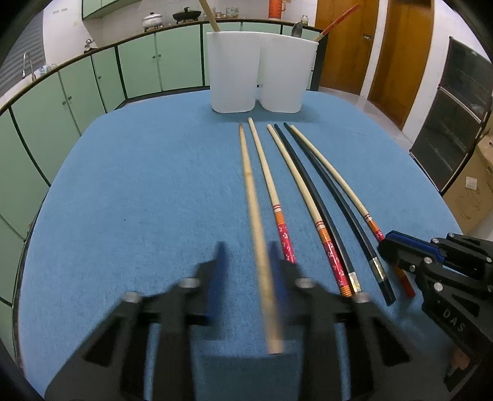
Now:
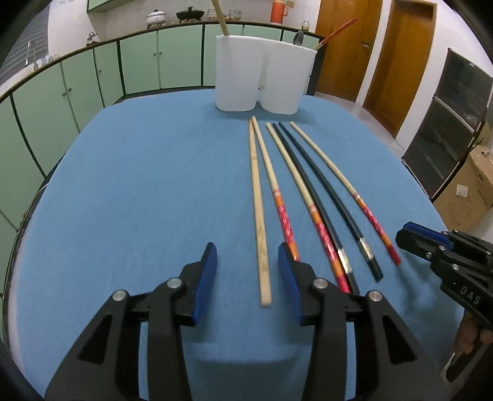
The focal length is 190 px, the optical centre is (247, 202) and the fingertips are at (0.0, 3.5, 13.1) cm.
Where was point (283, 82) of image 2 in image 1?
[283, 78]
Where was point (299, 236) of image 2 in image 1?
[302, 245]
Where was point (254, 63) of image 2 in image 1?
[251, 58]
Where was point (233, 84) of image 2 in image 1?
[229, 83]
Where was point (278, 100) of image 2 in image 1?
[279, 98]
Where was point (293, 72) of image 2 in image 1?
[293, 67]
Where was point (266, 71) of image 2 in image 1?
[263, 67]
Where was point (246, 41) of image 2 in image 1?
[240, 36]
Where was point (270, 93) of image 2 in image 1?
[270, 91]
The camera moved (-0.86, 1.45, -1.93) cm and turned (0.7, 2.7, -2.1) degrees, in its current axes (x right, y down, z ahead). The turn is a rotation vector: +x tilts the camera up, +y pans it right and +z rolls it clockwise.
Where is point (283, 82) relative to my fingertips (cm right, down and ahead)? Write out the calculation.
In image 1: (283, 78)
Lens distortion: too large to triangulate
Estimated depth ~ 24.5 cm
Right of the camera ~ 5.4 cm
Down from the camera ~ -18.3 cm
Offset = (right, down, depth) - fingertips = (5.4, -18.3, 24.5) - (0.0, 3.5, 13.1) = (5.4, -21.8, 11.4) cm
Between the fingers? no
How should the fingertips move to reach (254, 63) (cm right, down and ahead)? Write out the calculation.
In image 1: (251, 58)
Lens distortion: too large to triangulate
Estimated depth ~ 21.4 cm
Right of the camera ~ 1.0 cm
Down from the camera ~ -19.5 cm
Offset = (right, down, depth) - fingertips = (1.0, -19.5, 21.4) - (0.0, 3.5, 13.1) = (1.0, -23.0, 8.3) cm
Between the fingers? no
